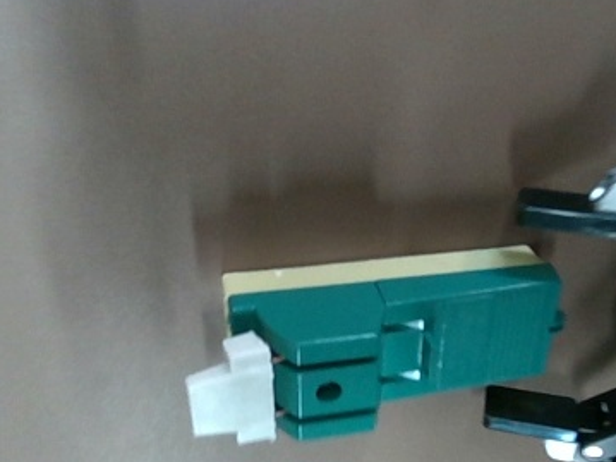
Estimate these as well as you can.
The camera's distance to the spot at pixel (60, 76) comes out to 203 millimetres.
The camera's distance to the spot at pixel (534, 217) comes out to 224 millimetres.
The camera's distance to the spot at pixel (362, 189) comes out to 236 millimetres.
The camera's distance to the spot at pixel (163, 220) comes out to 228 millimetres.
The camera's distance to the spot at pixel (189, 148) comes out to 219 millimetres.
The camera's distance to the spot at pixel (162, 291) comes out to 238 millimetres.
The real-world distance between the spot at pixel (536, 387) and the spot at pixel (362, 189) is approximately 132 millimetres.
